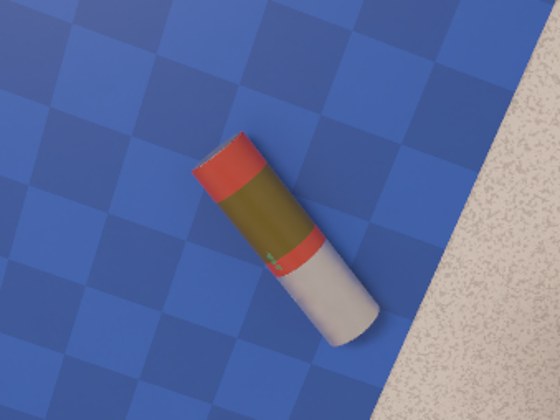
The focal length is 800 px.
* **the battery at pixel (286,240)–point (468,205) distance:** 5.6 centimetres
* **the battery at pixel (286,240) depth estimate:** 22.0 centimetres
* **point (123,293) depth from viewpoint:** 24.5 centimetres
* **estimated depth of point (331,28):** 22.2 centimetres
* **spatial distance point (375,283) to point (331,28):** 7.5 centimetres
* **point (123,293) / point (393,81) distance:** 10.2 centimetres
